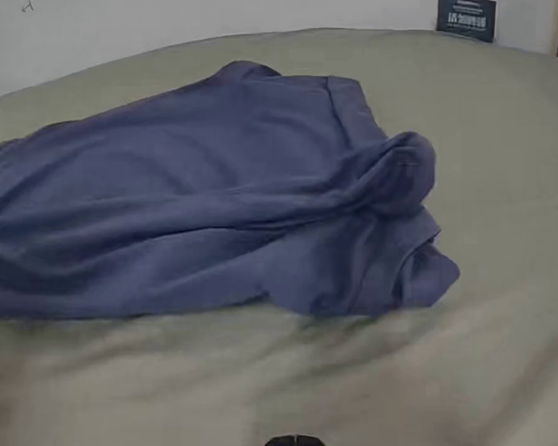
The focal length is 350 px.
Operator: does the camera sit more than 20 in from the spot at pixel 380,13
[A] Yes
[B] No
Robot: A
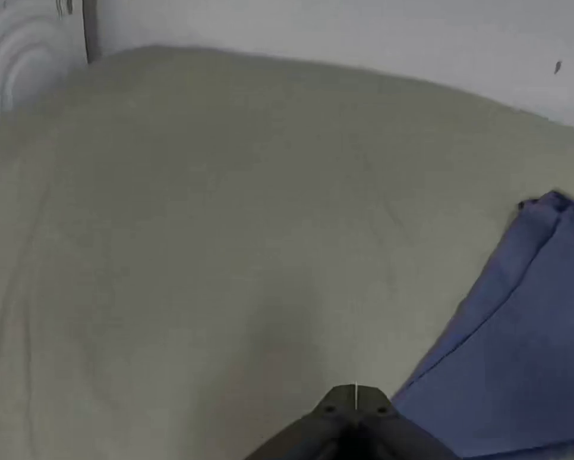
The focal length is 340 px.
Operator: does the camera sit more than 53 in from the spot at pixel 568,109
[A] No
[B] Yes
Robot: A
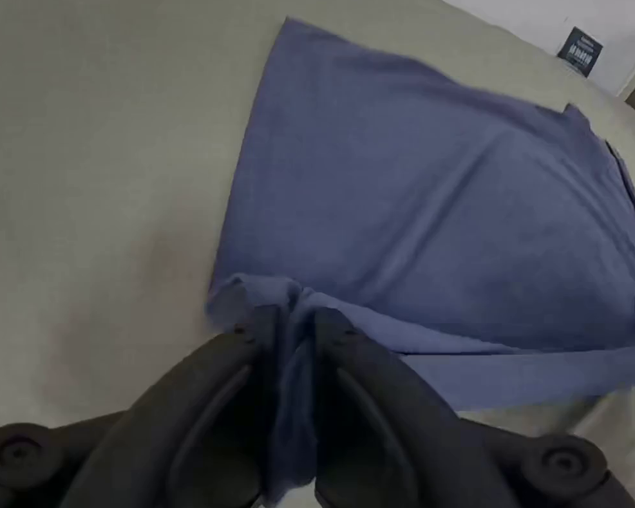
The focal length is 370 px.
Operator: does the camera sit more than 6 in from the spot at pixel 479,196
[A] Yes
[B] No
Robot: A
